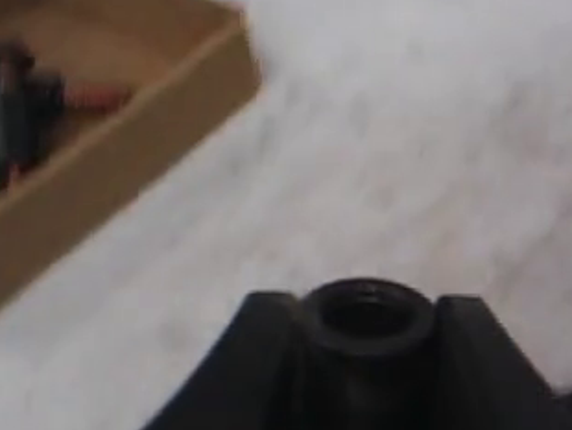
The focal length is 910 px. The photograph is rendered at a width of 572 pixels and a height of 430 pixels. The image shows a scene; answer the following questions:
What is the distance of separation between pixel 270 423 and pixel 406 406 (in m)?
0.019

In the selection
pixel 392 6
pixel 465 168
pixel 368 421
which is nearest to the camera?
pixel 368 421

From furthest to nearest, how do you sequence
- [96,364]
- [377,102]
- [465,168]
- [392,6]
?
[392,6]
[377,102]
[465,168]
[96,364]

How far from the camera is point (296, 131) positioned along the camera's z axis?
0.360 meters

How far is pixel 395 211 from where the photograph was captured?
32.5cm

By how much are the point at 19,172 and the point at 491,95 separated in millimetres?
185

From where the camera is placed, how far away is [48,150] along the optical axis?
14.64 inches

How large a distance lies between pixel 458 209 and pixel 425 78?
0.242ft

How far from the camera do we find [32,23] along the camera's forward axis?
17.10 inches

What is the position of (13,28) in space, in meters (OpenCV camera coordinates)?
(-0.128, -0.088, 0.434)

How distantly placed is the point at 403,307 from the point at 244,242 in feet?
0.702

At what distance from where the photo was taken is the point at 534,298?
0.958ft

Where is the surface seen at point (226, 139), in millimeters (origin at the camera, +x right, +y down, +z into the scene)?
(-24, -30, 363)

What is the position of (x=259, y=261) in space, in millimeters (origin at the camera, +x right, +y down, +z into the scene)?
(-9, 16, 319)

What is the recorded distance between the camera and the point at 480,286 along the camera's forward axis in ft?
0.977

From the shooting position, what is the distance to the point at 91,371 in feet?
0.985

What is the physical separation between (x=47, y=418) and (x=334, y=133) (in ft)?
0.473

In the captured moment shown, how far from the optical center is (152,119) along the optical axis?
333mm

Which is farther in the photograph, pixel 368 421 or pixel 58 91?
pixel 58 91

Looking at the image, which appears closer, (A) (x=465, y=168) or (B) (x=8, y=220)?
(B) (x=8, y=220)

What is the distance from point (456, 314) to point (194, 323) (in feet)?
0.667

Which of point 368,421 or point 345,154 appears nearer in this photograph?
point 368,421

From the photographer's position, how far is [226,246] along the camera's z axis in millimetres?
326
